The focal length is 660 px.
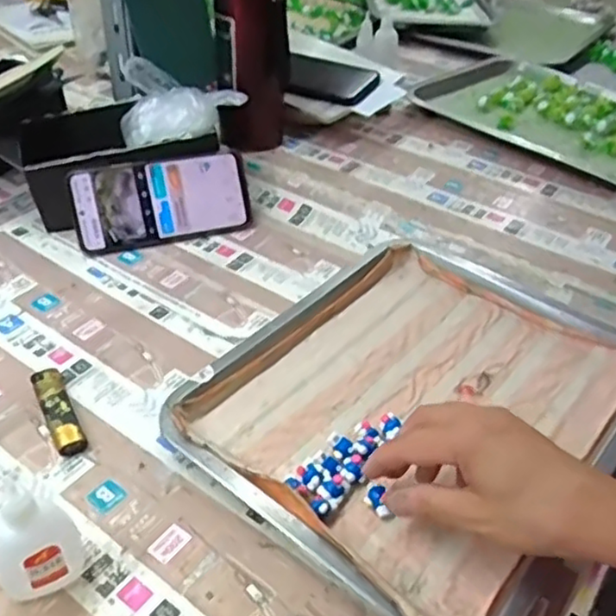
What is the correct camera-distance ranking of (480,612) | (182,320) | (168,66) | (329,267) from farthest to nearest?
(168,66), (329,267), (182,320), (480,612)

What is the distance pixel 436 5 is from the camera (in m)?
1.01

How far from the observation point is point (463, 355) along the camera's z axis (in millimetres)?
535

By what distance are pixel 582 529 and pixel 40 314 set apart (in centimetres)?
43.2

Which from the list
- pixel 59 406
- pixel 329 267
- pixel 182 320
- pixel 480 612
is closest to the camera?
pixel 480 612

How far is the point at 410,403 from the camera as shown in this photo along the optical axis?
491 millimetres

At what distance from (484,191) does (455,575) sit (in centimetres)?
41.0

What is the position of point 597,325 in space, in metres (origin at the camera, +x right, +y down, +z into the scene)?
(0.233, 0.014, 0.534)

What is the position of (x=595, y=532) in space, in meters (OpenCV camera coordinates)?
(0.141, 0.110, 0.325)

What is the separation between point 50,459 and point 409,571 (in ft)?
0.79

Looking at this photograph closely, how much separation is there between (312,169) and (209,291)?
0.637 ft

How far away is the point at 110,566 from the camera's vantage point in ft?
1.27

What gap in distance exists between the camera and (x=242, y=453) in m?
0.45

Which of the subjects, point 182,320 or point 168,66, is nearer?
point 182,320

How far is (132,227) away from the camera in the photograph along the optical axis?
616 millimetres

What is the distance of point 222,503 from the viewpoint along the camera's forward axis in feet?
1.38

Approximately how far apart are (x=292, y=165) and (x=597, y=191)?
1.016ft

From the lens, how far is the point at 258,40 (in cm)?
66.0

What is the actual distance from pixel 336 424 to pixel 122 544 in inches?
6.38

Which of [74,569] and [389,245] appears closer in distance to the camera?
[74,569]

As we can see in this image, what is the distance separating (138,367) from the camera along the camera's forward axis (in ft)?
1.67

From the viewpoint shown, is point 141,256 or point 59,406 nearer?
point 59,406

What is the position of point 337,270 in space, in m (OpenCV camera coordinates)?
(0.027, -0.034, 0.604)
